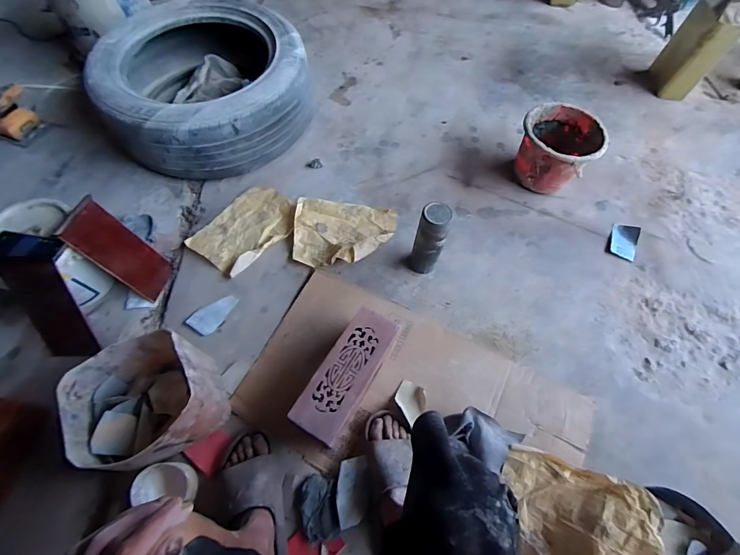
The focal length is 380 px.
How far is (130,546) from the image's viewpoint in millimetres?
267

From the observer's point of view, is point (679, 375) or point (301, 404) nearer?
point (301, 404)

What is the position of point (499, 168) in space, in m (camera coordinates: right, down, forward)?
(0.396, -0.331, 1.170)

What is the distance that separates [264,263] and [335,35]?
3.260 feet

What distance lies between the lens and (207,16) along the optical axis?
1.160m

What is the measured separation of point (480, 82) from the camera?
1.356 m

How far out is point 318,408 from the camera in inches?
27.33

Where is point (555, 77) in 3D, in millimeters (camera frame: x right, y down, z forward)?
(661, -714, 1369)

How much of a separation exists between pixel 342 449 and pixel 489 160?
927 mm

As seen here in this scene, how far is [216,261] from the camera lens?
973 millimetres

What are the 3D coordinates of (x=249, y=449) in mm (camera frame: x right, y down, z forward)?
(-236, 336, 749)

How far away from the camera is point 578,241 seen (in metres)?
1.046

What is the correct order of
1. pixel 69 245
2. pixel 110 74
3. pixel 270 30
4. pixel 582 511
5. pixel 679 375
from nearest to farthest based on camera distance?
pixel 582 511
pixel 69 245
pixel 679 375
pixel 110 74
pixel 270 30

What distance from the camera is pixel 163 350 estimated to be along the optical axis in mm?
782

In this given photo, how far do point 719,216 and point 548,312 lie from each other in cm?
64.2

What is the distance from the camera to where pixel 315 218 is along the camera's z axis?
1.026m

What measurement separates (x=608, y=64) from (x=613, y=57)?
59 millimetres

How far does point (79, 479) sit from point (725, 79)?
87.97 inches

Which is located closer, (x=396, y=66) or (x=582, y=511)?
(x=582, y=511)

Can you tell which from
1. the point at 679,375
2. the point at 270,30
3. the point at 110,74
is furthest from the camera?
the point at 270,30

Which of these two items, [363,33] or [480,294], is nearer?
[480,294]

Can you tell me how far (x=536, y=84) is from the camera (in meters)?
1.365

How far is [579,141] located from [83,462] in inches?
52.48
